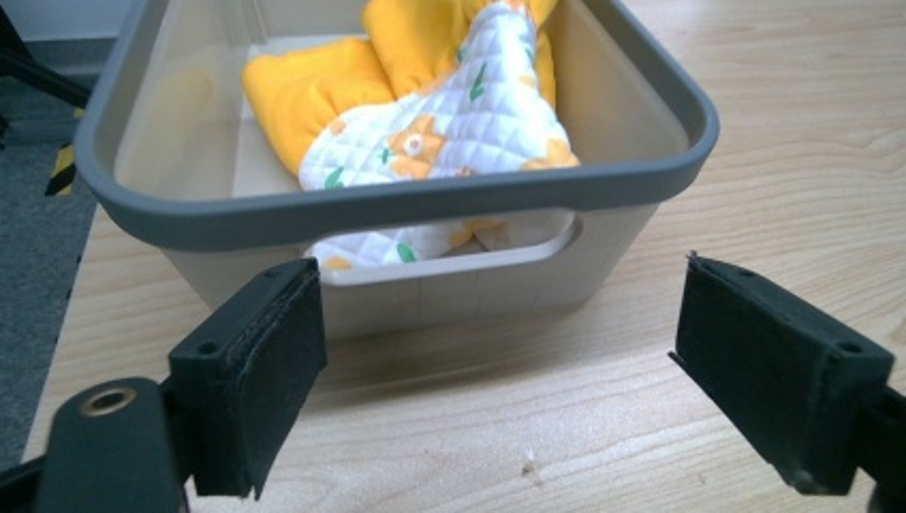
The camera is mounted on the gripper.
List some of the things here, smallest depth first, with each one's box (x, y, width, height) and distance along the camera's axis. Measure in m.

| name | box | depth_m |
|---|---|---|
| white floral quilted cloth | [299, 2, 280, 267] | 0.166 |
| gray plastic bin | [75, 0, 643, 338] | 0.168 |
| yellow cloth | [241, 0, 315, 173] | 0.226 |

